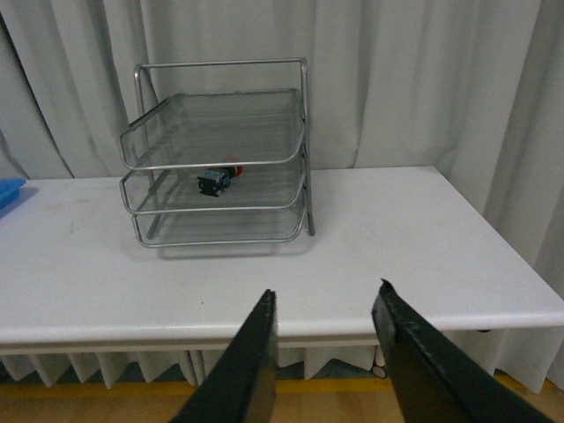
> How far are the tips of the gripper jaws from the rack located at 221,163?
Roughly 0.401 m
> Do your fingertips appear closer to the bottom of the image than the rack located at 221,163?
Yes
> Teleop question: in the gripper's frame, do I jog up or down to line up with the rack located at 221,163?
Down
